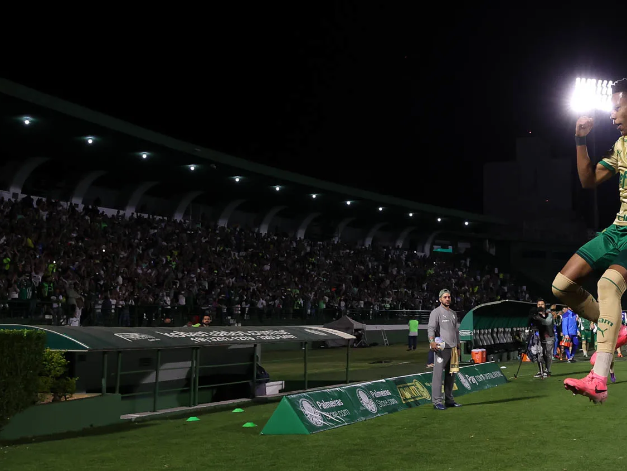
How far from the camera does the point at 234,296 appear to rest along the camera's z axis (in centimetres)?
3721

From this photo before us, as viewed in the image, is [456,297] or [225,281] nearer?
[225,281]

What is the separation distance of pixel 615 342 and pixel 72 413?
11.0m

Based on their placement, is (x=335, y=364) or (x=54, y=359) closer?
(x=54, y=359)

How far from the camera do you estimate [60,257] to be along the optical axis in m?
28.7

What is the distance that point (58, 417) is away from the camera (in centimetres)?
1327

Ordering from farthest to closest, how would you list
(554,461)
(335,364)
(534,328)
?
(335,364), (534,328), (554,461)

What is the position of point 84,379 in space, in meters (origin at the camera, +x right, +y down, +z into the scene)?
(-5.02, 3.15, 16.11)

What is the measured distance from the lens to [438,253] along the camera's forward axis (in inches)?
2765

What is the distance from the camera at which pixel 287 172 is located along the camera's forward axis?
1775 inches

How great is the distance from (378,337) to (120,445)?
33685mm

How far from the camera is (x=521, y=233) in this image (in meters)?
77.8

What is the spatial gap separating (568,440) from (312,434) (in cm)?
406

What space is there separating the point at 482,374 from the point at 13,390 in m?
13.4

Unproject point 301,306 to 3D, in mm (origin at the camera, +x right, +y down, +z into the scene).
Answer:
(-676, 3880, 40404)

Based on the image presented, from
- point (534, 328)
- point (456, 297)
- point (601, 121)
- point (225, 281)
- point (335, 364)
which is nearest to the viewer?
point (534, 328)

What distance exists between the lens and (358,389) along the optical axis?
1474cm

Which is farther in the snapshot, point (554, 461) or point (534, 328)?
point (534, 328)

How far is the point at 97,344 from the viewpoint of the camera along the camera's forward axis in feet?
44.8

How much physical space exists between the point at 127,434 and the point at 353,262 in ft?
131

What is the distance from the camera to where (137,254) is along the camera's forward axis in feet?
112

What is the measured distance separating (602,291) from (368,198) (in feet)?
155

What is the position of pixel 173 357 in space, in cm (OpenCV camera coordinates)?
(-346, 302, 1813)
